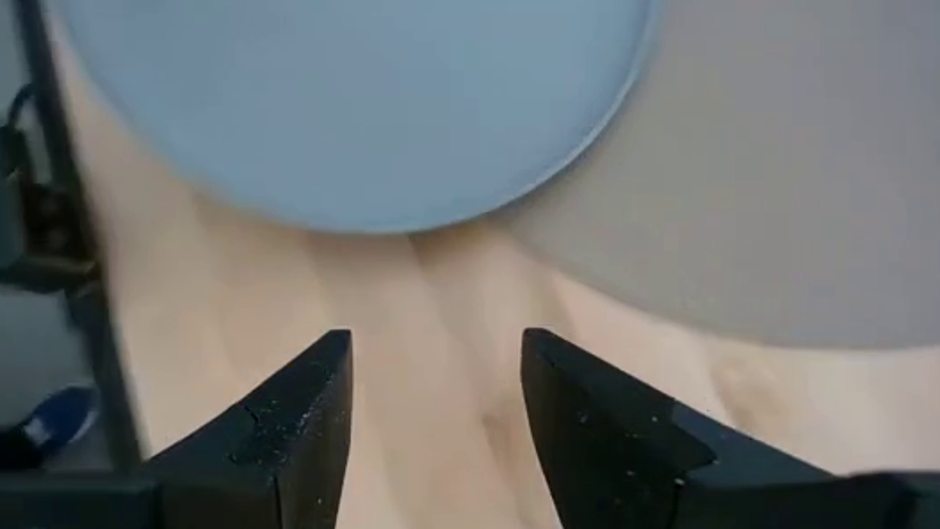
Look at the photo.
How far do I shift left or right to line up with the plate @ (360, 70)?
A. 1.0 in to the right
B. 1.0 in to the left
B
vertical offset, wrist-cam image, gripper line to the plate @ (360, 70)
A. 1.6 in down
B. 1.6 in up
B
how far ahead along the gripper direction is the plate @ (360, 70)
A. 2.9 in
B. 1.8 in
C. 7.6 in
D. 4.7 in
C
